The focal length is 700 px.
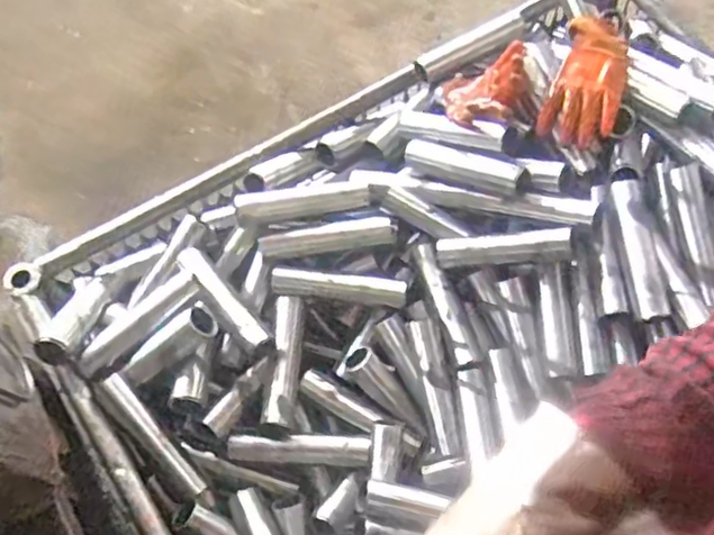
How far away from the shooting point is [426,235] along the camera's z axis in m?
1.09

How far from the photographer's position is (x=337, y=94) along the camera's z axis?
214.3cm

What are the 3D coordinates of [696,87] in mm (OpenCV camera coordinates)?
(501, -265, 996)

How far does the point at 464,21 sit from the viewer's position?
95.93 inches

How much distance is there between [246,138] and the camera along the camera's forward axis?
78.34 inches

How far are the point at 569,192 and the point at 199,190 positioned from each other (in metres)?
0.59

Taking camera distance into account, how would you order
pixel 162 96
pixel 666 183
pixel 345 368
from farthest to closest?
pixel 162 96, pixel 345 368, pixel 666 183

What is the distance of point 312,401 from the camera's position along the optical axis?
1.03 meters

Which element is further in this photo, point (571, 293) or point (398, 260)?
point (398, 260)

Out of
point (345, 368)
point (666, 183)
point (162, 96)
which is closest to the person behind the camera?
point (666, 183)

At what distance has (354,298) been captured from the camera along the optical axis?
3.512ft

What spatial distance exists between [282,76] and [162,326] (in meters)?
1.34

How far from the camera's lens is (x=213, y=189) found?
118.2cm

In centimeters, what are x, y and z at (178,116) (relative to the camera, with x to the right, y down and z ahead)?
(-53.5, -45.8, 224.9)

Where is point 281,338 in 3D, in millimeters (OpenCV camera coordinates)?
(-108, 108, 1058)

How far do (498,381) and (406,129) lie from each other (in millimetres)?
434

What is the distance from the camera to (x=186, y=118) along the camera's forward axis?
2.25 metres

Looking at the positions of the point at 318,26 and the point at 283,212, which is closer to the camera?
the point at 283,212

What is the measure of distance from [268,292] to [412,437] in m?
0.31

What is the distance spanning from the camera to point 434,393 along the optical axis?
99.7cm

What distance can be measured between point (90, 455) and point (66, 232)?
1.22 metres

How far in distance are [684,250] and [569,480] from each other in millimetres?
681

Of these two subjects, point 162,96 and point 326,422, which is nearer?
point 326,422
